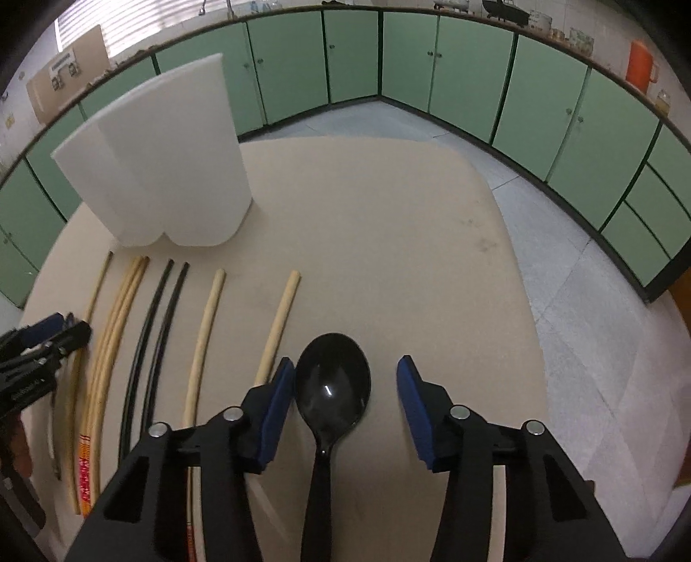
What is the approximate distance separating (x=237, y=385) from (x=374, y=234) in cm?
12.2

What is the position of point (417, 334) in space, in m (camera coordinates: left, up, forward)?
(-0.037, -0.021, 0.133)

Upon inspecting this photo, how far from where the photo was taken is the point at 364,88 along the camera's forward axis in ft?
4.703

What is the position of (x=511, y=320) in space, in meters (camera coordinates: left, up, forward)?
(-0.097, -0.015, 0.133)

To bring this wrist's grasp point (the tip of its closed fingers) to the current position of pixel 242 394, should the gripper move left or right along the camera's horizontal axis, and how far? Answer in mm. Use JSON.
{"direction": "left", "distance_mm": 52}

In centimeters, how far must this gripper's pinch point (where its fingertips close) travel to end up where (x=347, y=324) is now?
2.3

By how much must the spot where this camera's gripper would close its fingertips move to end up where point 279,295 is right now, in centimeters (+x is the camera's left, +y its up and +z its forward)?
(3.9, 3.6, 1.9)

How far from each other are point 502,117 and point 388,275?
1.395 m

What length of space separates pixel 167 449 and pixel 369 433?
8.5cm

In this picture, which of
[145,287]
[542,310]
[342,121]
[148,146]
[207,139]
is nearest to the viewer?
[148,146]

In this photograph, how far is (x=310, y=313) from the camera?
0.141 meters

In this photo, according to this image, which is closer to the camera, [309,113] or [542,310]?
[542,310]

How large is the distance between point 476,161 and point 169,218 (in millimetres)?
1385

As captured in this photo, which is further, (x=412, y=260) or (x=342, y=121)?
(x=342, y=121)

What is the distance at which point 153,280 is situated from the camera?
15.8 centimetres

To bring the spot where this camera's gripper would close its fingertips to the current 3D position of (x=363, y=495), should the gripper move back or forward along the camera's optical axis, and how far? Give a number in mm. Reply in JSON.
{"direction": "back", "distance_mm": 36}

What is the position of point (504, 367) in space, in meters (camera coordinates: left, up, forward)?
(-0.085, -0.039, 0.120)

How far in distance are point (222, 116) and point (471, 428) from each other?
18.7cm

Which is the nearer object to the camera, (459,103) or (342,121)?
(459,103)

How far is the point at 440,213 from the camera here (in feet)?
0.587

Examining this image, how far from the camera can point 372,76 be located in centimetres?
137.0

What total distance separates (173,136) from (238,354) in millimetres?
118

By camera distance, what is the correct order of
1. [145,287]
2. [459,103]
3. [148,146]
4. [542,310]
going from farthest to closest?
[459,103] → [542,310] → [145,287] → [148,146]

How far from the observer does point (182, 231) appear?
5.93 inches

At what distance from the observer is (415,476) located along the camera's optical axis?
97mm

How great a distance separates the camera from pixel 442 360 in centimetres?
12.5

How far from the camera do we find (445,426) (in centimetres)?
7.3
